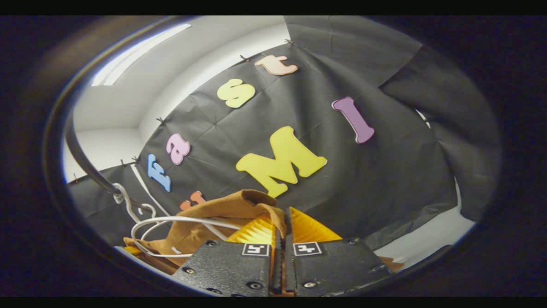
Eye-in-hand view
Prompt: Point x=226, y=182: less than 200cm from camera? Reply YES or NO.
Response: YES

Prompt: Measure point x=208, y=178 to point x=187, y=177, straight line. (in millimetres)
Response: approx 238mm

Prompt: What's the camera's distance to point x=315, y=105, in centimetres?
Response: I'd say 83.9cm.

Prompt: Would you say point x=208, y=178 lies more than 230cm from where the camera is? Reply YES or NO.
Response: NO

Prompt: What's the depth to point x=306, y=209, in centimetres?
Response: Depth: 91.0cm.

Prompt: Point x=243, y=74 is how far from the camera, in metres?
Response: It's 0.945m away.

